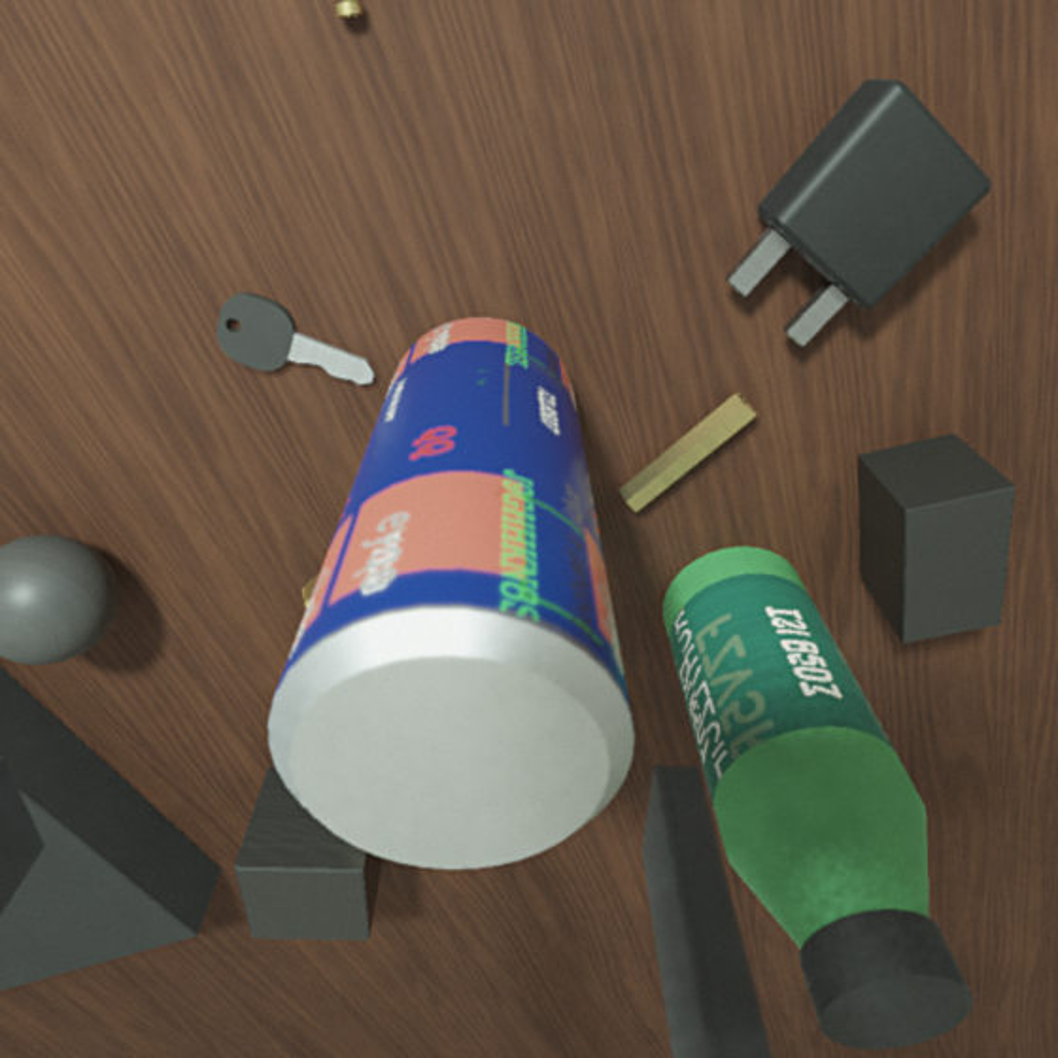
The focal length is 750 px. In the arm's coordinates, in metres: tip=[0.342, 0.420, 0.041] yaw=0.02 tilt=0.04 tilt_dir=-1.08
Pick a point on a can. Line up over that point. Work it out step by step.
Can: pixel (461, 620)
Where the gripper would land: (359, 715)
Offset right in the image ~ 0.014 m
Offset up in the image ~ 0.014 m
Image right, in the arm's axes = (cos(yaw), sin(yaw)) = (cos(0.02), sin(0.02)) = (1.000, 0.020)
Image up, in the arm's axes = (-sin(yaw), cos(yaw)) = (-0.020, 1.000)
Move = offset right * image right + offset up * image up = 0.014 * (1.000, 0.020) + 0.014 * (-0.020, 1.000) = (0.014, 0.014) m
Goal = tip + move = (0.342, 0.420) + (0.014, 0.014) = (0.356, 0.434) m
Distance to move = sqrt(0.014**2 + 0.014**2) = 0.01980 m
Already lined up (within 0.02 m)? 0.01980 < 0.02, so yes
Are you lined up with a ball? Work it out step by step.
Ball: pixel (53, 599)
Where the gripper would land: (359, 715)
Offset right in the image ~ -0.110 m
Offset up in the image ~ -0.061 m, after correcting for the viewing angle (in raw pixels, the point is above the landing spot)
Image right, in the arm's axes = (cos(yaw), sin(yaw)) = (cos(0.02), sin(0.02)) = (1.000, 0.020)
Image up, in the arm's axes = (-sin(yaw), cos(yaw)) = (-0.020, 1.000)
Move = offset right * image right + offset up * image up = -0.110 * (1.000, 0.020) + (-0.061) * (-0.020, 1.000) = (-0.109, -0.063) m
Goal = tip + move = (0.342, 0.420) + (-0.109, -0.063) = (0.233, 0.357) m
Distance to move = sqrt((-0.109)**2 + (-0.063)**2) = 0.126 m
Lined up (within 0.02 m)? 0.126 >= 0.02, so no
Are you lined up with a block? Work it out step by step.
Block: pixel (934, 537)
Where the gripper would land: (359, 715)
Offset right in the image ~ 0.137 m
Offset up in the image ~ -0.036 m, after correcting for the viewing angle (in raw pixels, the point is above the landing spot)
Image right, in the arm's axes = (cos(yaw), sin(yaw)) = (cos(0.02), sin(0.02)) = (1.000, 0.020)
Image up, in the arm's axes = (-sin(yaw), cos(yaw)) = (-0.020, 1.000)
Move = offset right * image right + offset up * image up = 0.137 * (1.000, 0.020) + (-0.036) * (-0.020, 1.000) = (0.138, -0.033) m
Goal = tip + move = (0.342, 0.420) + (0.138, -0.033) = (0.480, 0.387) m
Distance to move = sqrt(0.138**2 + (-0.033)**2) = 0.142 m
Lined up (within 0.02 m)? 0.142 >= 0.02, so no
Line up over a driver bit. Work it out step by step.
Driver bit: pixel (688, 452)
Where the gripper would land: (359, 715)
Offset right in the image ~ 0.073 m
Offset up in the image ~ -0.023 m, after correcting for the viewing angle (in raw pixels, the point is above the landing spot)
Image right, in the arm's axes = (cos(yaw), sin(yaw)) = (cos(0.02), sin(0.02)) = (1.000, 0.020)
Image up, in the arm's axes = (-sin(yaw), cos(yaw)) = (-0.020, 1.000)
Move = offset right * image right + offset up * image up = 0.073 * (1.000, 0.020) + (-0.023) * (-0.020, 1.000) = (0.073, -0.022) m
Goal = tip + move = (0.342, 0.420) + (0.073, -0.022) = (0.415, 0.398) m
Distance to move = sqrt(0.073**2 + (-0.022)**2) = 0.076 m
Already lined up (within 0.02 m)? 0.076 >= 0.02, so no
